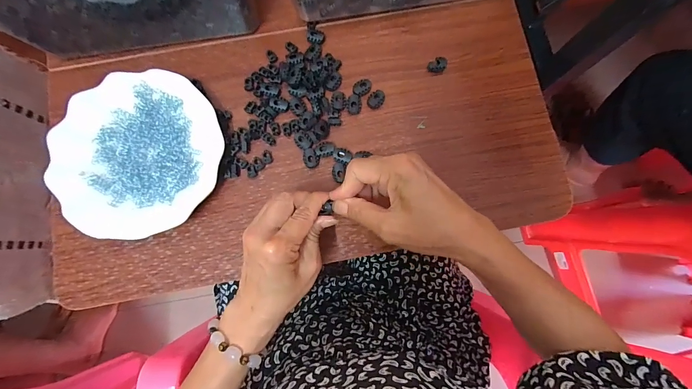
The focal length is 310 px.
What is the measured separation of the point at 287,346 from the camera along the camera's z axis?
391mm

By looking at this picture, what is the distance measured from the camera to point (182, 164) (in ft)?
1.147

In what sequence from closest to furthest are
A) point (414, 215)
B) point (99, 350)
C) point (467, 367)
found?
point (414, 215)
point (467, 367)
point (99, 350)

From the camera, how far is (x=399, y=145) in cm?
36.7

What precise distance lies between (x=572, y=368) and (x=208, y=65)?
19.29 inches

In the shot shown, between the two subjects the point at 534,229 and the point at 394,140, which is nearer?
the point at 394,140

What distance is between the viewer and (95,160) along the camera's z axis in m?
0.348

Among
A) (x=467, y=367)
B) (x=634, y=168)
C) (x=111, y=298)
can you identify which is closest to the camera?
(x=111, y=298)

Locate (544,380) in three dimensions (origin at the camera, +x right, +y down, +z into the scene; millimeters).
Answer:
(160, 150, 253)

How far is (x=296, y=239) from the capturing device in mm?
260

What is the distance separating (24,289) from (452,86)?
0.628 meters

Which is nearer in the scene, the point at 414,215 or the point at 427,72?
the point at 414,215

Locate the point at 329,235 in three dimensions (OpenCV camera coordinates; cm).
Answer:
(-1.8, 4.5, 34.5)

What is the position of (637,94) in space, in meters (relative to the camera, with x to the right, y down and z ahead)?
(0.455, -0.157, 0.491)

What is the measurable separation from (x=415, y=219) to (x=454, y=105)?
19.7cm

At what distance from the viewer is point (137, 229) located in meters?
0.330

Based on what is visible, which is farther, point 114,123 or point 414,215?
point 114,123

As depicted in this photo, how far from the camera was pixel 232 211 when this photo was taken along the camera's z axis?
35.9 cm

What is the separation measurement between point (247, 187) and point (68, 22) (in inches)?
9.82

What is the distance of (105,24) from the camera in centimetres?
34.0

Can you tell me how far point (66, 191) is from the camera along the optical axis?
1.090ft

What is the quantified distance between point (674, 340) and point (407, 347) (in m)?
0.834

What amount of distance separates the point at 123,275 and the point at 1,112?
12.78 inches
